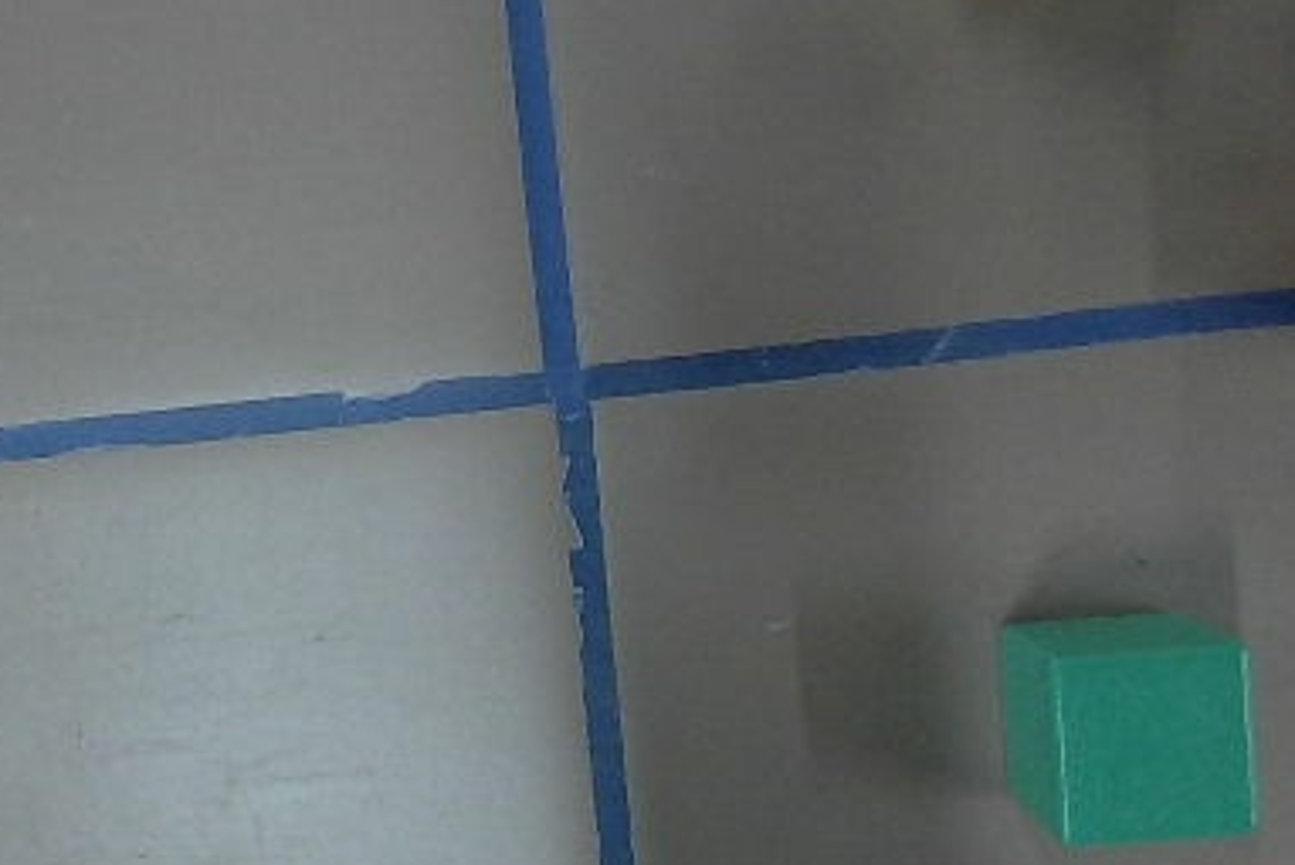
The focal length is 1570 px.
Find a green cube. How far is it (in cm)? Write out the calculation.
Position in the image: (1130, 724)
Edges: (1008, 736), (1248, 722)
Span in the image = √((1248 - 1008)² + (736 - 722)²) = 240 px
Actual span ≈ 6.0 cm
Distance from the camera = focal length × actual span / span in the image = 1570 × 6.0 / 240 = 39.2 cm
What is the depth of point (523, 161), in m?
0.437
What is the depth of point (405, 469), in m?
0.448
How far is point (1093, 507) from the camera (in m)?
0.439
